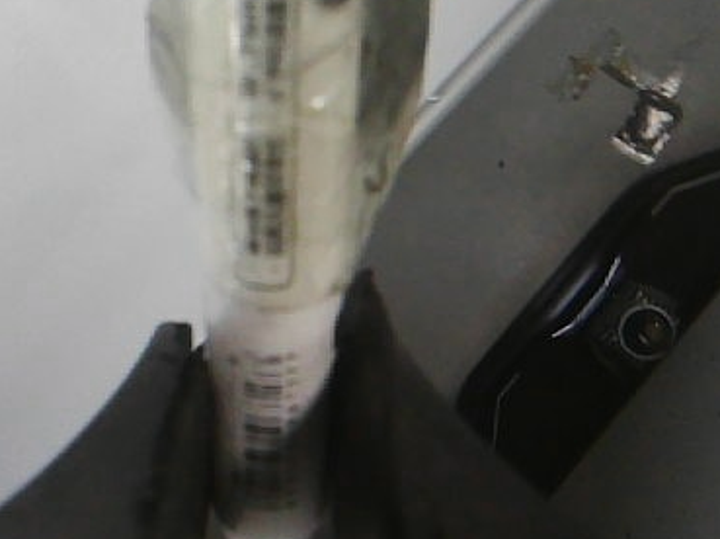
Estimate the distance between the camera and the spot at (217, 457). Give it in meters. Reply in plain English. -> 0.111 metres, roughly.
Need depth of the spot at (65, 114) from the camera. Give it in meters. Reply in plain English. -> It's about 0.282 metres away.
Which is closest to the camera between the spot at (88, 178) and the taped marker @ (278, 184)? Reply in plain English. -> The taped marker @ (278, 184), it seems.
For this image, is the spot at (276, 448) less than 0.06 metres away from the camera? -> No.
how far away is the spot at (502, 2) from the camera in this shot
Give it in meters. Reply in plain English. -> Approximately 0.399 metres.
